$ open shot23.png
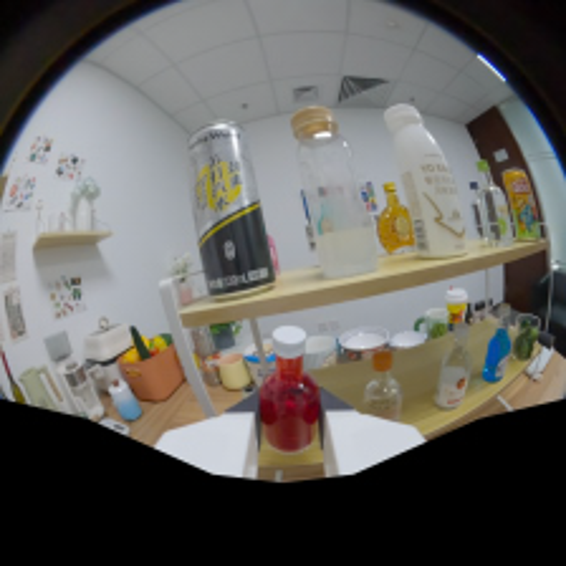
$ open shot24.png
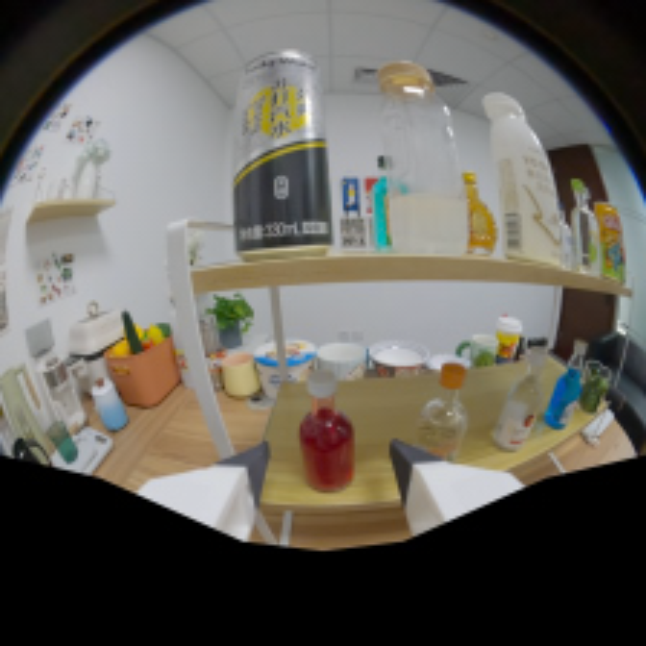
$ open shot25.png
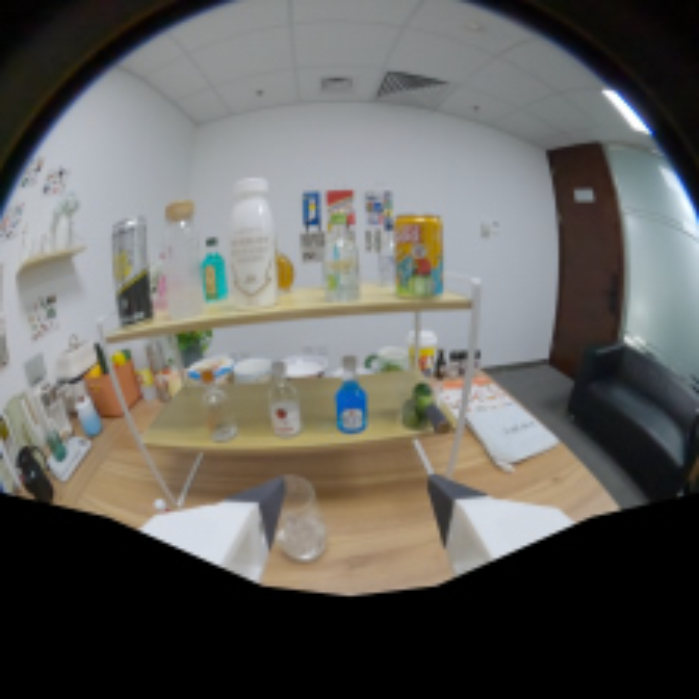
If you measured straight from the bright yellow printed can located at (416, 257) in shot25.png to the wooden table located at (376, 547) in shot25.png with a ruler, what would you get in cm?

38.8 centimeters

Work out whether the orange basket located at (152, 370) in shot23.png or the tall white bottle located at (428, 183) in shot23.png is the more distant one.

the orange basket

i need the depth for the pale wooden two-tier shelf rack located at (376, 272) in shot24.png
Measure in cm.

10.3 centimeters

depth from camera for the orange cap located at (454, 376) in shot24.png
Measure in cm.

14.4 centimeters

